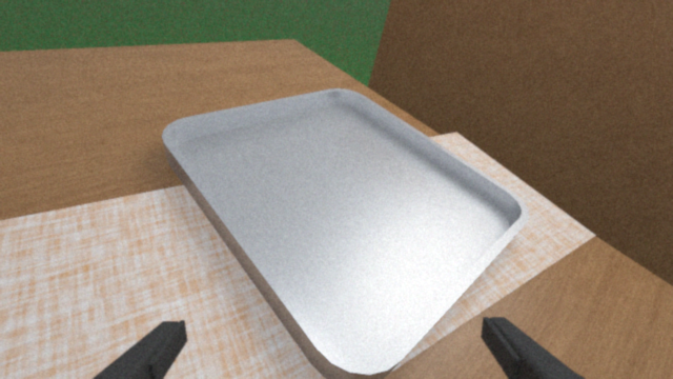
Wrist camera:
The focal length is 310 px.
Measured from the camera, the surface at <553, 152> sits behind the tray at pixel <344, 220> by 32.8 centimetres.
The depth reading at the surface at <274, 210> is 28.3 centimetres.
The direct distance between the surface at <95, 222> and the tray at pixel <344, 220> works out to 20.3 centimetres.
